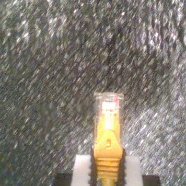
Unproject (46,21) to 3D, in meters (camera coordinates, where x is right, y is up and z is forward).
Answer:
(-0.043, 0.066, 0.300)

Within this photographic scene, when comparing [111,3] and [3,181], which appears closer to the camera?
[111,3]

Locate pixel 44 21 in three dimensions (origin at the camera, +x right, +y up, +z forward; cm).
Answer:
(-4.5, 6.7, 30.1)

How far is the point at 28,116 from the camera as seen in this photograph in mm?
318

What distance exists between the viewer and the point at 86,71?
307mm

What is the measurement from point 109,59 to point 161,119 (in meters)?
0.08

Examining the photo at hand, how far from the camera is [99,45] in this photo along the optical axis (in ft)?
0.99

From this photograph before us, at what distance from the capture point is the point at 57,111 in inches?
12.41

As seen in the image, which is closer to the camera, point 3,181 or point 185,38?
point 185,38

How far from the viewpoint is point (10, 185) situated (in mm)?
330

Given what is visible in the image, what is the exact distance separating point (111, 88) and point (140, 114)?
0.126 feet

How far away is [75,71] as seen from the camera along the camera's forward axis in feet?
1.01

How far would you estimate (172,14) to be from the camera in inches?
11.49

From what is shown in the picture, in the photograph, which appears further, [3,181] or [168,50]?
[3,181]

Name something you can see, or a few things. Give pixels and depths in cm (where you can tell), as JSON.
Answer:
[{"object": "black bubbly mat", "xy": [18, 74], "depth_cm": 31.1}, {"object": "cable", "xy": [107, 143]}]

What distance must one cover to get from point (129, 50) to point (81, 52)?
0.05 m

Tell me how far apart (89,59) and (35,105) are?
0.07 metres

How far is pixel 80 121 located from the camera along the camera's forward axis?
315 millimetres
